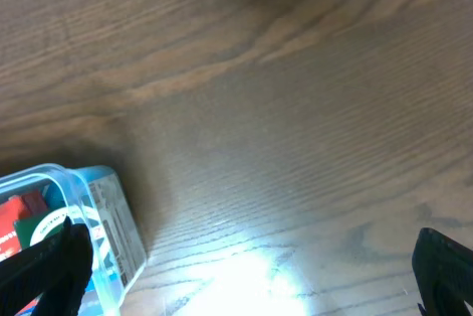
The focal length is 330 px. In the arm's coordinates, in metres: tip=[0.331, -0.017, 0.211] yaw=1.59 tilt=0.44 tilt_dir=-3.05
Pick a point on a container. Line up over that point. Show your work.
Container: pixel (81, 190)
Going straight down, the gripper lands at: (260, 173)
Gap right in the picture: about -0.138 m
Gap up in the picture: about -0.007 m
Picture right, in the arm's axes = (cos(yaw), sin(yaw)) = (cos(1.59), sin(1.59)) = (-0.019, 1.000)
Picture up, in the arm's axes = (-sin(yaw), cos(yaw)) = (-1.000, -0.019)
Move = gap right * picture right + gap up * picture up = -0.138 * (-0.019, 1.000) + (-0.007) * (-1.000, -0.019) = (0.010, -0.138) m
Target = tip + move = (0.331, -0.017) + (0.010, -0.138) = (0.341, -0.155) m
Distance to move = sqrt(0.010^2 + (-0.138)^2) = 0.138 m
Already lined up (within 0.02 m)? 0.138 >= 0.02, so no
